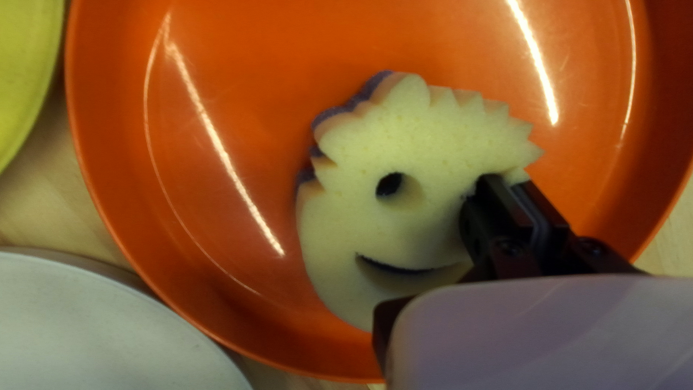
the point at (671, 287) or the point at (677, 259) nearer to camera
Comparing the point at (671, 287) and the point at (677, 259), the smaller distance from the camera belongs to the point at (671, 287).
How far back from the lens is the point at (445, 29)? Roughly is fine.
The photo places the point at (445, 29) at a depth of 16 centimeters.
What's the distance to the point at (643, 183) from the camera position? Roughly is fine.
In this image, the depth of the point at (643, 183) is roughly 18 centimeters.
Straight-line distance, the point at (677, 259) to the point at (418, 20)? Roughly is fine.
Measured in 3D, the distance from the point at (677, 259) to the point at (418, 20) is 19 centimeters.
How long would a straight line from the point at (511, 39) to the point at (425, 58) be? Roughly is fine.
Straight-line distance, the point at (511, 39) to the point at (425, 58): 4 centimeters.
